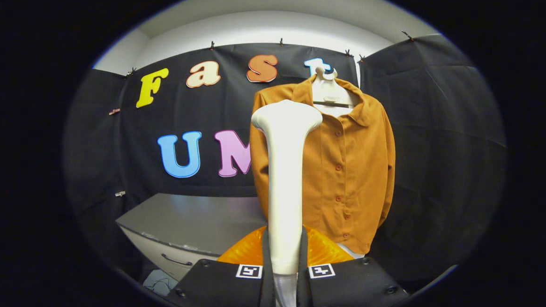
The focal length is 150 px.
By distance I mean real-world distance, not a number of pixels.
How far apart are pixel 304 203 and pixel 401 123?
791 mm

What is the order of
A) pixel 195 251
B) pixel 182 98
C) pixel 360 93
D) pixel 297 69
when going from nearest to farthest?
pixel 195 251 → pixel 360 93 → pixel 182 98 → pixel 297 69

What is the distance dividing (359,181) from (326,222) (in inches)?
6.50

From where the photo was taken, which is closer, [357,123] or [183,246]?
[183,246]

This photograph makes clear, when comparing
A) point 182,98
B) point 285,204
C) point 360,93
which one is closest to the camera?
point 285,204

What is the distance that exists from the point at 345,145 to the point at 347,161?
2.07 inches

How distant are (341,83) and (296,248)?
0.48m

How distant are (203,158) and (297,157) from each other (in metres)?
0.89

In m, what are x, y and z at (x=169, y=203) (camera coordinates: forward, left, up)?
(0.470, 0.413, -0.213)

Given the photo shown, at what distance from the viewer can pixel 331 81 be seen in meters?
0.38

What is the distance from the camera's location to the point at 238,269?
5.8cm

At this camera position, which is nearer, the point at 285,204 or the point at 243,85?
the point at 285,204

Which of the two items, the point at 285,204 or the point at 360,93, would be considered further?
the point at 360,93

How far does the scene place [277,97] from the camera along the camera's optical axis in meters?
0.39

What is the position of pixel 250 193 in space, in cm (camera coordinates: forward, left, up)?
(96.9, 15.1, -29.7)

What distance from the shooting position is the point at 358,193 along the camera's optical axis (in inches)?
14.79

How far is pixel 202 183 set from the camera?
2.984 feet

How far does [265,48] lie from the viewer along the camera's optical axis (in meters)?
0.85

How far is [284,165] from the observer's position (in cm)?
13.2

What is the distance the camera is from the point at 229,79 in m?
0.86

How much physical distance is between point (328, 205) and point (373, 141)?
250 millimetres

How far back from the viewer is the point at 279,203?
121mm

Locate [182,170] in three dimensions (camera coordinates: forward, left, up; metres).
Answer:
(0.874, 0.594, -0.119)
